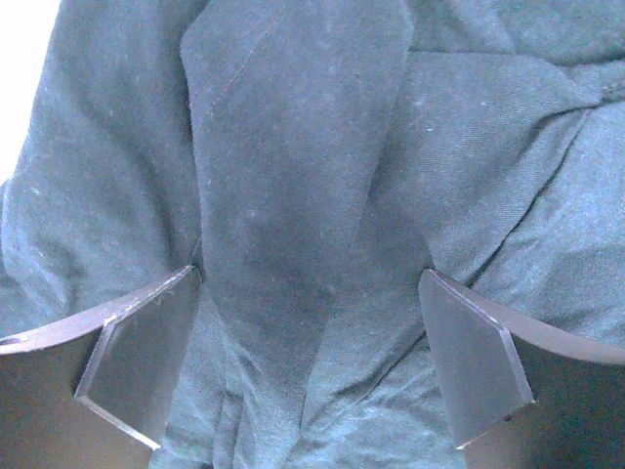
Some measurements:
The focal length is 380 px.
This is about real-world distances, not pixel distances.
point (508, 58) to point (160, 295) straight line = 127 millimeters.
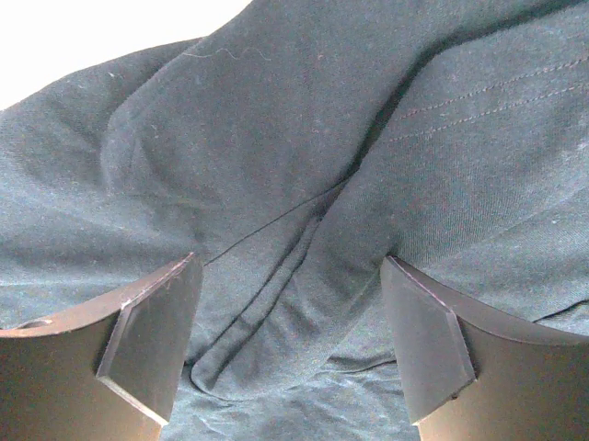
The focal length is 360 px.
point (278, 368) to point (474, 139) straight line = 136 millimeters.
